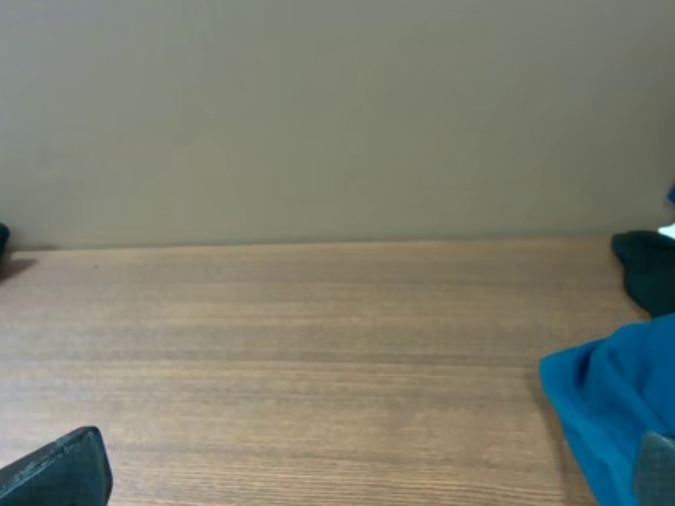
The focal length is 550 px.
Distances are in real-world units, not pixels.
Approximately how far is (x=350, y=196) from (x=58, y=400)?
344 mm

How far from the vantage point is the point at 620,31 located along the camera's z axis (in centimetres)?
49.2

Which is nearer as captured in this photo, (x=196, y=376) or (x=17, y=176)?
(x=196, y=376)

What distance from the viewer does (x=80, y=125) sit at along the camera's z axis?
0.634 m

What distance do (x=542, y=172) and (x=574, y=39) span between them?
0.445 feet

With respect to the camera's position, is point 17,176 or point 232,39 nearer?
point 232,39

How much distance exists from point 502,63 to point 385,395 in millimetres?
342

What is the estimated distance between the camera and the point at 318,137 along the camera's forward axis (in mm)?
593

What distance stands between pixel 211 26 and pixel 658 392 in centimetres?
50.5

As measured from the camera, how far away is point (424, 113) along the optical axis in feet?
1.841

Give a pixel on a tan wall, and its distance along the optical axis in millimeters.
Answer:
[353,91], 563 millimeters

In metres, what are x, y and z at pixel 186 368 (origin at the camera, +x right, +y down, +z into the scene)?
(-0.120, 0.093, 0.449)

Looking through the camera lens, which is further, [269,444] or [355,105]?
[355,105]

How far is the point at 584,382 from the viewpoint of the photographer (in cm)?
34.7

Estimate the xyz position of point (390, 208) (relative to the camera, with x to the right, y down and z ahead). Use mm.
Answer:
(61, -51, 620)

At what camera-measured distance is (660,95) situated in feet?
1.680

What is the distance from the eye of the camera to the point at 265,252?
0.643m

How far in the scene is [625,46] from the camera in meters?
0.497
